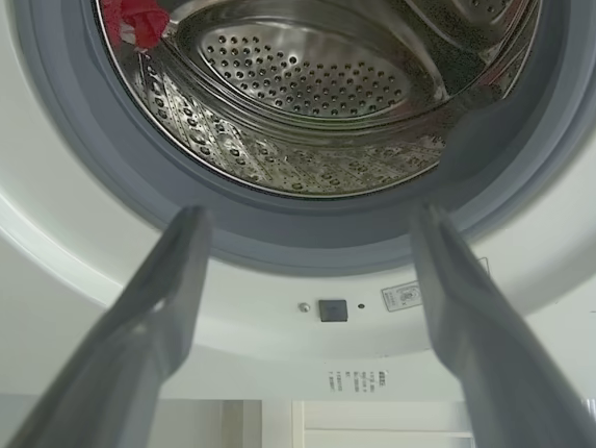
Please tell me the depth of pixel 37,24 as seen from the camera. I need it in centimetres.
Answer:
~29.7 centimetres
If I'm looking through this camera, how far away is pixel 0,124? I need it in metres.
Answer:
~0.342 metres
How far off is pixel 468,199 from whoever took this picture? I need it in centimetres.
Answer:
~34.4 centimetres
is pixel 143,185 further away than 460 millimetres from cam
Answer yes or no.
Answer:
No
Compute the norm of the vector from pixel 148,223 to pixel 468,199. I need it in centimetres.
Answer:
~22.7 centimetres
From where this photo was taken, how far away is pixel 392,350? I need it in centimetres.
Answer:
~41.3 centimetres
